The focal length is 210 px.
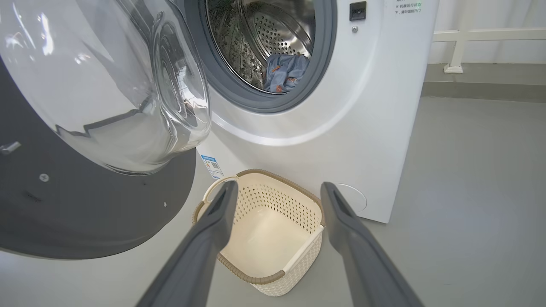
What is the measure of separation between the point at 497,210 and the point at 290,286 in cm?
52.2

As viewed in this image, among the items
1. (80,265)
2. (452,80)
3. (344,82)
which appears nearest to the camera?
(344,82)

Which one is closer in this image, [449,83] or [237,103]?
[237,103]

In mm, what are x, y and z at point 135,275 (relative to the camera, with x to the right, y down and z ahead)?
(-353, 316, 528)

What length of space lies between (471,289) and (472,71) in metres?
0.975

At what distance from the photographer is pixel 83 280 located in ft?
1.780

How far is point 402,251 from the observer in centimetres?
44.7

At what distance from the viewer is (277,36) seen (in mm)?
671

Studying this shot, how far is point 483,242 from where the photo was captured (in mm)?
424

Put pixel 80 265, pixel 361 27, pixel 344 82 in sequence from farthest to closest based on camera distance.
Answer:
pixel 80 265, pixel 344 82, pixel 361 27

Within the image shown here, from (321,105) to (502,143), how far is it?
69.5 centimetres

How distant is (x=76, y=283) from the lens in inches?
21.16

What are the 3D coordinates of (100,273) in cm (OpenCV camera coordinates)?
(-47.3, 32.8, 55.3)

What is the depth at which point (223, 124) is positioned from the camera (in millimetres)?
550

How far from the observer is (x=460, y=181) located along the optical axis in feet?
1.838

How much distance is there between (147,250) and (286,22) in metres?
0.793

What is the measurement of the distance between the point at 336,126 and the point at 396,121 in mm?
98

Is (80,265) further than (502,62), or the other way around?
(502,62)

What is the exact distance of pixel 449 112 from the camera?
32.74 inches

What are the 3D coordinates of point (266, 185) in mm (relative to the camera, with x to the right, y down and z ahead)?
(-16, 86, 566)

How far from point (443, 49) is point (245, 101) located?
1.005 meters

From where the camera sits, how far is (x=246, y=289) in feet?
1.483

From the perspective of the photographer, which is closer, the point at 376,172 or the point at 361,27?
the point at 361,27
